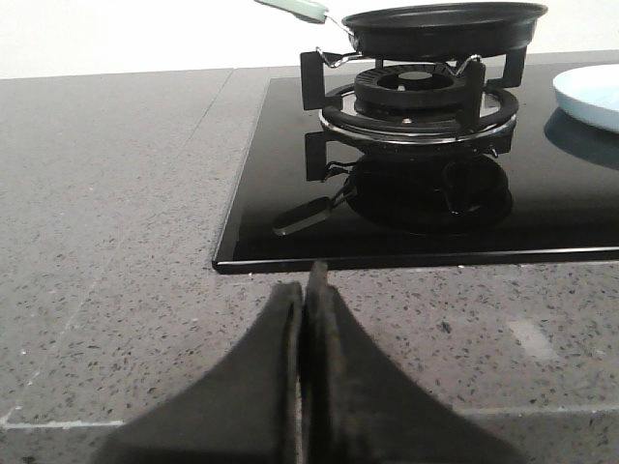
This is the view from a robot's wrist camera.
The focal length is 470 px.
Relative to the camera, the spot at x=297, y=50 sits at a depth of 67.7 cm.
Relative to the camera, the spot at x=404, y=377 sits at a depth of 7.7 cm.
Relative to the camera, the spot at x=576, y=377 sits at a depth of 17.4 cm.
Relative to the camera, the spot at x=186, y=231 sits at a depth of 28.2 cm.
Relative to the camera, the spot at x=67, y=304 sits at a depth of 22.7 cm.
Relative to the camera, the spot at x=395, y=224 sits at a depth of 27.0 cm.
